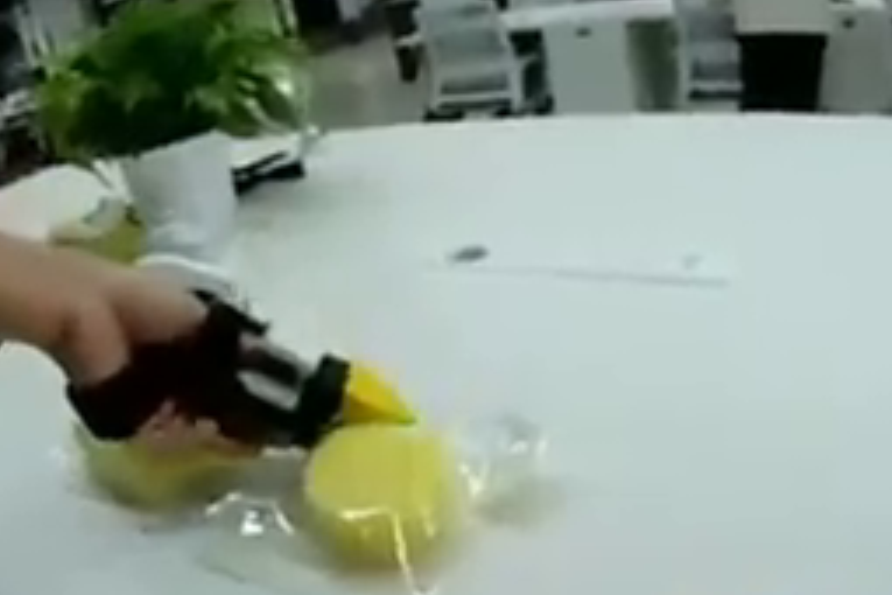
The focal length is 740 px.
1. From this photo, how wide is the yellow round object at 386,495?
approximately 7.5 cm
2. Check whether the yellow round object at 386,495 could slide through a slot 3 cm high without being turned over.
no
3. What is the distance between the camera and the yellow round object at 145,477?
approximately 43.4 cm
